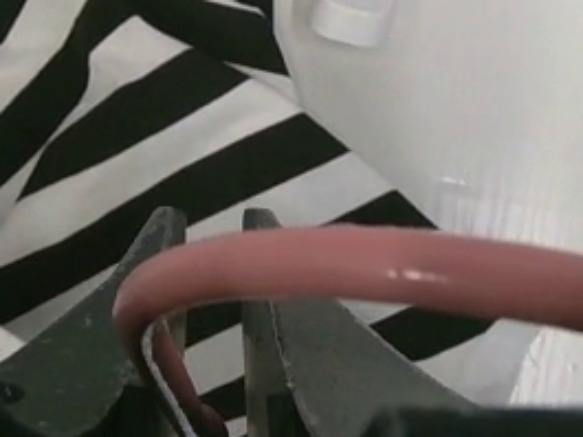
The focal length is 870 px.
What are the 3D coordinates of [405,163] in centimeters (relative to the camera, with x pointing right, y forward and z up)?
(4.3, 33.2, 2.2)

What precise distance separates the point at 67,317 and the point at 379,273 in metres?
0.046

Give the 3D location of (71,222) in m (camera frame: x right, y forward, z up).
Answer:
(-0.074, 0.288, -0.001)

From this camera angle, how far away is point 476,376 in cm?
32.9

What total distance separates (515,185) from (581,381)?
0.076 metres

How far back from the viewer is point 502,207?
334mm

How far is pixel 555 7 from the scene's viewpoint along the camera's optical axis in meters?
0.335

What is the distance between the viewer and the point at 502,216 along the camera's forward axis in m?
0.334

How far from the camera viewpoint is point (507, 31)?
1.097 feet

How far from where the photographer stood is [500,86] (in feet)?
1.097

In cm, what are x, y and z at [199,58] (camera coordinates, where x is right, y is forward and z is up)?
(-3.1, 28.1, 5.3)

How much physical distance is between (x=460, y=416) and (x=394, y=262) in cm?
3.2

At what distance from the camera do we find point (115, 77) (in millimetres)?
275

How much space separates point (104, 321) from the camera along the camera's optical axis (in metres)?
0.098

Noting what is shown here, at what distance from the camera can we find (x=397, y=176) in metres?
0.332

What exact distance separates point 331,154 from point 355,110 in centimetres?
3.9
